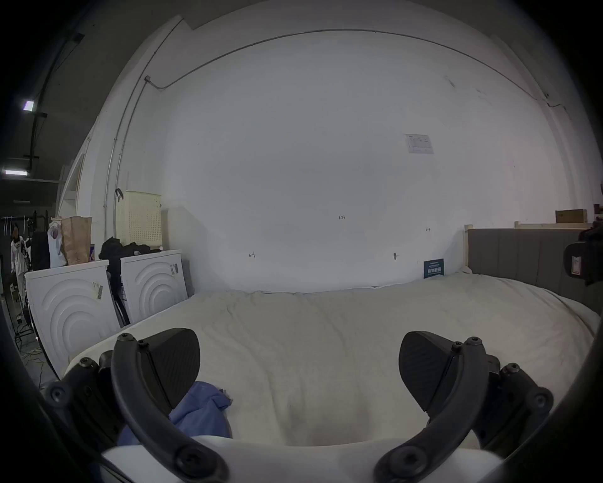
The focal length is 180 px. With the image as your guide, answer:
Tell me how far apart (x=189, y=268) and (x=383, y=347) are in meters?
1.528

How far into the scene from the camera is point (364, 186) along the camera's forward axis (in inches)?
43.29

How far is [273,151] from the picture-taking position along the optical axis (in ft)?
3.882

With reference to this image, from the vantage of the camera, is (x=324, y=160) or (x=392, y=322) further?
(x=324, y=160)

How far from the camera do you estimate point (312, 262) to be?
1.173m

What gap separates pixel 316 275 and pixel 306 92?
4.701 feet

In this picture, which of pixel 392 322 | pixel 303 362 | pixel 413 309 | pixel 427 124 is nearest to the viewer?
pixel 303 362

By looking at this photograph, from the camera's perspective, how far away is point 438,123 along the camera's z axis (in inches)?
37.54

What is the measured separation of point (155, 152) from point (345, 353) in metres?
2.415

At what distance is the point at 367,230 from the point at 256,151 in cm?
97.7

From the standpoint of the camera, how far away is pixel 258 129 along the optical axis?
1193 mm

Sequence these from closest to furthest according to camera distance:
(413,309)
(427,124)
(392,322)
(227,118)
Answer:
1. (392,322)
2. (413,309)
3. (427,124)
4. (227,118)

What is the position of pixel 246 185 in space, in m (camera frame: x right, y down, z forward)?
(-0.404, -0.413, 1.228)

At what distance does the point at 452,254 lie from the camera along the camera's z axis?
1.009 m

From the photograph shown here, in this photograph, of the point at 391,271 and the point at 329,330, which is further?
the point at 391,271

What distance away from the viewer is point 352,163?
1102 mm

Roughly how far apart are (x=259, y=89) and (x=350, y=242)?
1515mm

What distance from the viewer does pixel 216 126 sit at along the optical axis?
4.102 feet

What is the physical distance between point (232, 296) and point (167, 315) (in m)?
0.433

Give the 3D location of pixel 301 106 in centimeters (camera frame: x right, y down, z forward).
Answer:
(-0.1, -105.8, 112.9)

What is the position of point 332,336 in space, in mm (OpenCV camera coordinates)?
(107, 325, 557)

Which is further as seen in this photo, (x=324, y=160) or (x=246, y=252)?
(x=246, y=252)

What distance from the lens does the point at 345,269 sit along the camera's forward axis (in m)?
1.140
